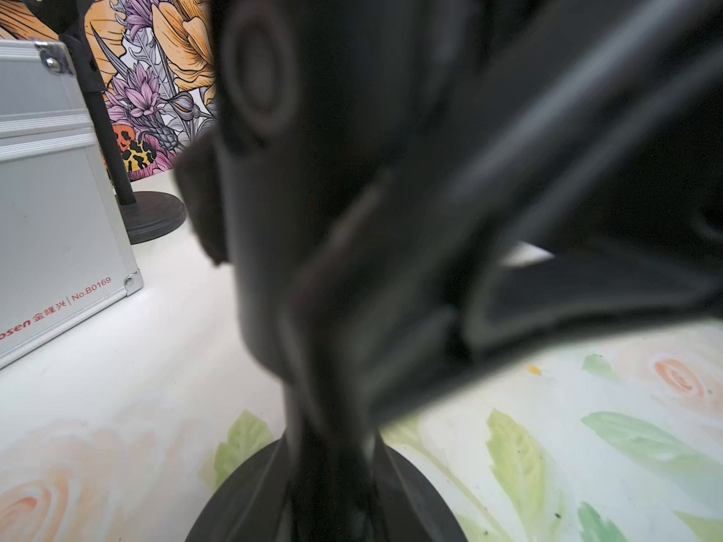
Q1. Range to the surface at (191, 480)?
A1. approximately 13.8 cm

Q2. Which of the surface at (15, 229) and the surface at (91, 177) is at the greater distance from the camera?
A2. the surface at (91, 177)

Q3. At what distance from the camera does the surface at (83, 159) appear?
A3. approximately 17.7 cm

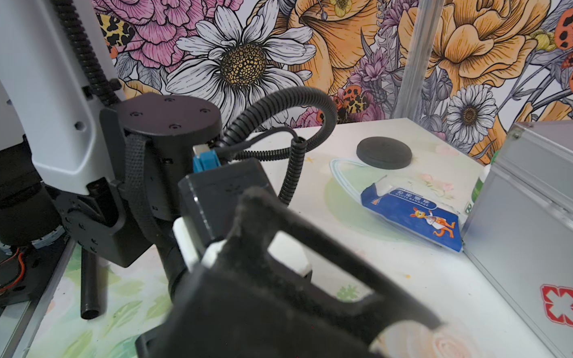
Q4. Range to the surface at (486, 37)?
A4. approximately 53.7 cm

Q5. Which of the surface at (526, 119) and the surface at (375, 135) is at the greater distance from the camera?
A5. the surface at (375, 135)

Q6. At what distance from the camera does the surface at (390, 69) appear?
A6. approximately 71.3 cm

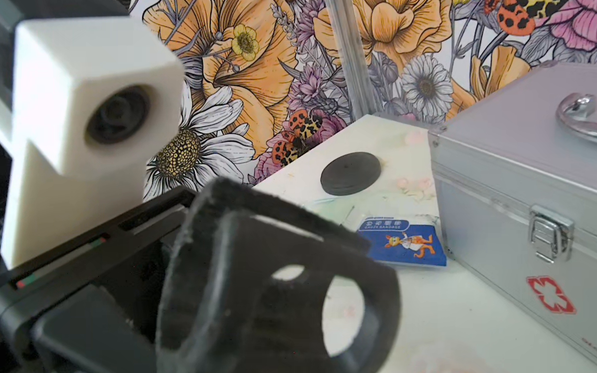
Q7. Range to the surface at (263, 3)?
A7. approximately 67.4 cm

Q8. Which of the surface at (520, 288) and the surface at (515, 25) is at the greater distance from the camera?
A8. the surface at (515, 25)

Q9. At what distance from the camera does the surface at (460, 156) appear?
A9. approximately 31.2 cm

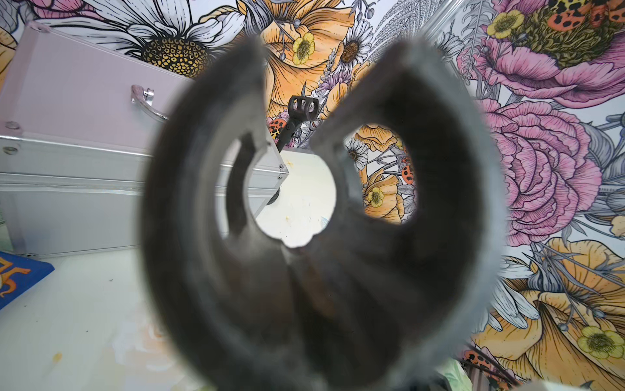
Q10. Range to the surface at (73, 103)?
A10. approximately 18.8 cm

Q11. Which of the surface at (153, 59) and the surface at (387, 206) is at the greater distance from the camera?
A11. the surface at (387, 206)

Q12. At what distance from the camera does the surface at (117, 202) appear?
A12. approximately 21.6 cm

